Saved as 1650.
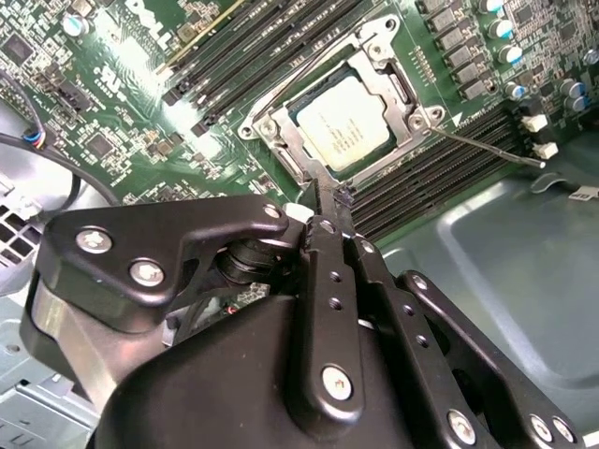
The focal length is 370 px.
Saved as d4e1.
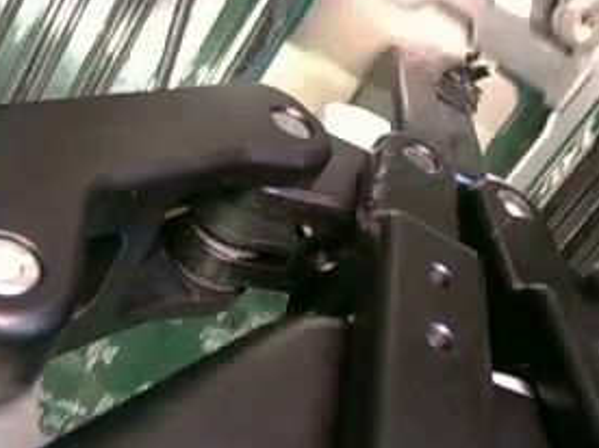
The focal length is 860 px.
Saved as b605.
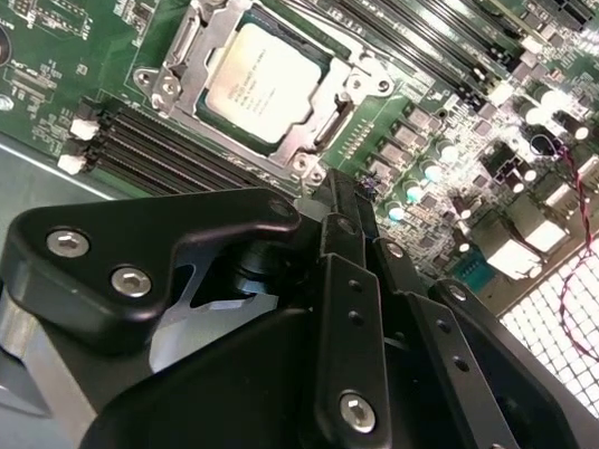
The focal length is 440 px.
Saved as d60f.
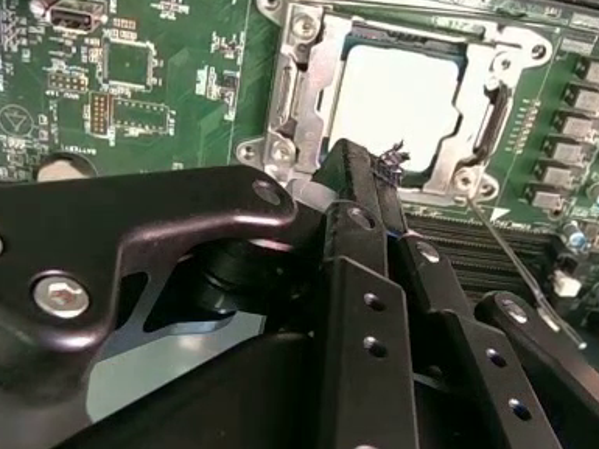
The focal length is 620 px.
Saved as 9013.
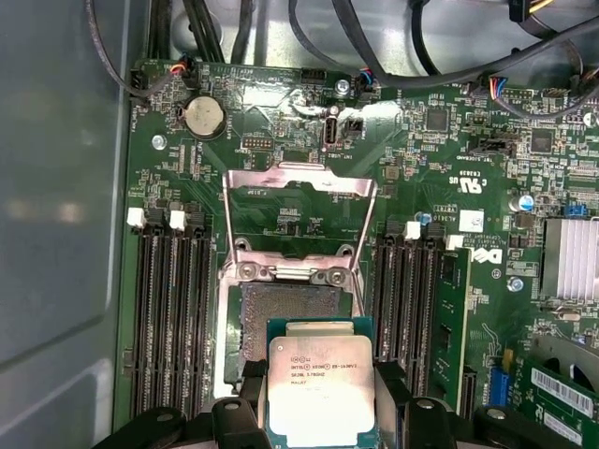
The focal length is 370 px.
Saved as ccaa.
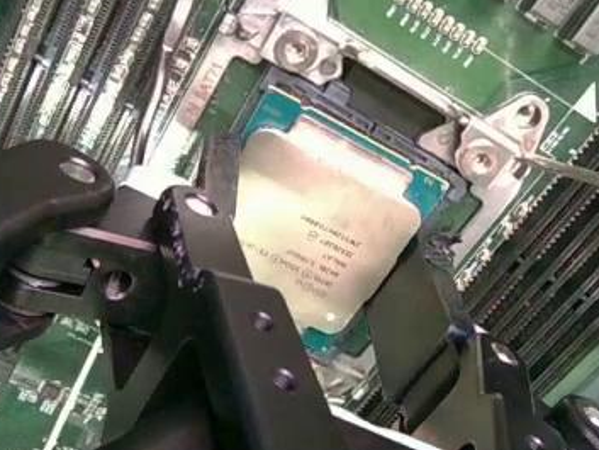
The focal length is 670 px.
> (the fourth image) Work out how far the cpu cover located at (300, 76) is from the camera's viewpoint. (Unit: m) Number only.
0.209
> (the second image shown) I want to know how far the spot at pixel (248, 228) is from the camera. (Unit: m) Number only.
0.109
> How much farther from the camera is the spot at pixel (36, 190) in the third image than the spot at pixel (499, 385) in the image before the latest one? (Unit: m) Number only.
0.034
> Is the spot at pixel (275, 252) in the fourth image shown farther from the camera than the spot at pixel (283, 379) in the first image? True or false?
true
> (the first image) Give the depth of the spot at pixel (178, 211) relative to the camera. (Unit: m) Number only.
0.090
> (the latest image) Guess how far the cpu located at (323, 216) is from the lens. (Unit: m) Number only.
0.145
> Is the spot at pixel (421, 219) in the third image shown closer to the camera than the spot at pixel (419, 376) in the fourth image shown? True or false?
false
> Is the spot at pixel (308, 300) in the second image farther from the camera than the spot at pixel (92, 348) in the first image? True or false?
true
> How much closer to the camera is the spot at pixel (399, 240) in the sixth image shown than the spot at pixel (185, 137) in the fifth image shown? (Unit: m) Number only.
0.046
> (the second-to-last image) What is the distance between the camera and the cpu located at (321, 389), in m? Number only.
0.141
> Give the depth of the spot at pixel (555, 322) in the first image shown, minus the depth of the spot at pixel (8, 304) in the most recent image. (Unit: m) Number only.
0.065
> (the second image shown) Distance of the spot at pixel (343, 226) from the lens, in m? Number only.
0.115
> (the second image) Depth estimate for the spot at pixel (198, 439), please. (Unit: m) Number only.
0.070
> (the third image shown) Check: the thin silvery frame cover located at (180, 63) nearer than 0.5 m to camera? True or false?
true
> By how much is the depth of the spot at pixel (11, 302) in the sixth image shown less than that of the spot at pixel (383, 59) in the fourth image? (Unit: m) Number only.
0.110
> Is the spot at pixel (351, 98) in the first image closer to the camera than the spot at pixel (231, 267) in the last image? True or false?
false
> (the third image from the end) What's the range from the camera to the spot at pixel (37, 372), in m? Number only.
0.069
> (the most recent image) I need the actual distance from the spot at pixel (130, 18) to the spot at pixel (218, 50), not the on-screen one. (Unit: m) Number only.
0.019
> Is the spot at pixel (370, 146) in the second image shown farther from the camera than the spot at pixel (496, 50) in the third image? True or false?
false
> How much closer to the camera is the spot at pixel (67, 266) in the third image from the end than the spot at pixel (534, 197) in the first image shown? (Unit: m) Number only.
0.140
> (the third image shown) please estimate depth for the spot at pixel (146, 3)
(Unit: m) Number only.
0.185
